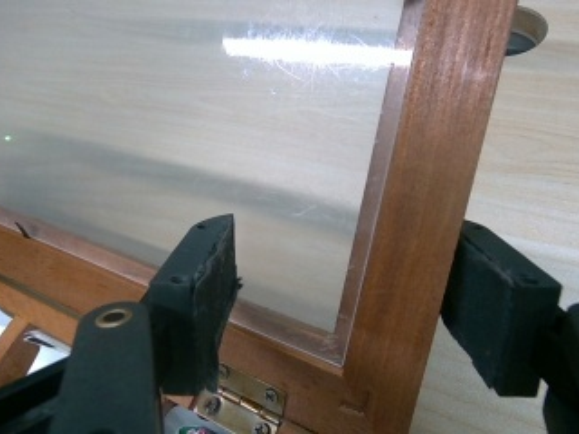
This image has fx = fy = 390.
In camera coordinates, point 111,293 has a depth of 12.3 centimeters.
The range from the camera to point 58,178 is 25.8 centimeters.
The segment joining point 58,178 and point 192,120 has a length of 9.5 centimeters.
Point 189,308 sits 7.1 centimeters from the camera.
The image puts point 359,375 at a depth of 8.4 centimeters.
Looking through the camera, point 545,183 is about 17.3 centimeters away.
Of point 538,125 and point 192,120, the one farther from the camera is point 192,120.
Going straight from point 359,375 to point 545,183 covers 14.3 centimeters.
